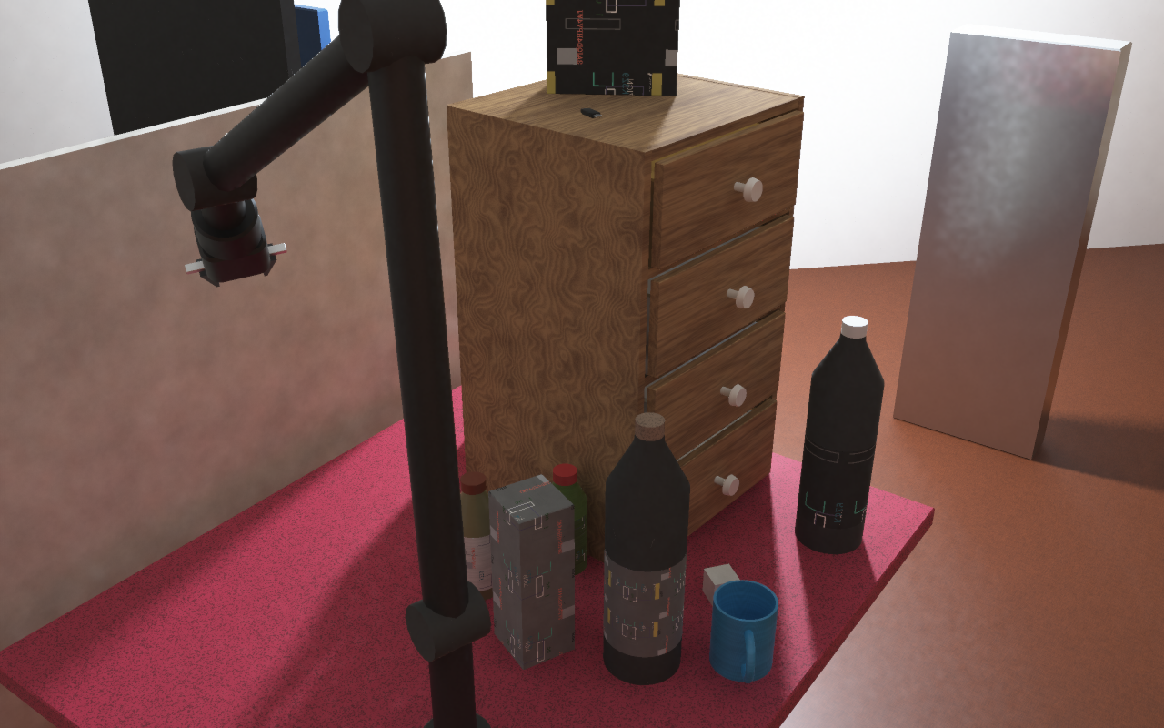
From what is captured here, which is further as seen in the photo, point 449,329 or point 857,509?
point 449,329

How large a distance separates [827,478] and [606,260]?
410 mm

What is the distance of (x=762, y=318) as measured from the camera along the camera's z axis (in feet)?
4.913

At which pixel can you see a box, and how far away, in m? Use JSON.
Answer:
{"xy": [533, 570], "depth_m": 1.184}

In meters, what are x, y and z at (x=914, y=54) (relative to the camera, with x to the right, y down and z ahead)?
(1.190, -1.109, 3.967)

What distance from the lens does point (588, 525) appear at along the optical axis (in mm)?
1405

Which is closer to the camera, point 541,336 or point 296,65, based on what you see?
point 541,336

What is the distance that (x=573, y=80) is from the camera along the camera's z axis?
4.432 feet

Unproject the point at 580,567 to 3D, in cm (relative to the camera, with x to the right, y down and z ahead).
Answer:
(-0.2, 25.5, 139.0)

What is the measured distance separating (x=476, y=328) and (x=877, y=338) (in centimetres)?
257.4

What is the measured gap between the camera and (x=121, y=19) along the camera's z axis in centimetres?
229.5

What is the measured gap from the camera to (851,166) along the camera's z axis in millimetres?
4120

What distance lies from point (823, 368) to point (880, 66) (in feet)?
9.622

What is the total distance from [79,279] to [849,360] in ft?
2.977

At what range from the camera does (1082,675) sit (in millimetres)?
2298

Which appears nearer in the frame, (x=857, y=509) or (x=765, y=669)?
(x=765, y=669)

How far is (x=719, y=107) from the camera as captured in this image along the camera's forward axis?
1.302 m

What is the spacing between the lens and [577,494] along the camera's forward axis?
1350mm
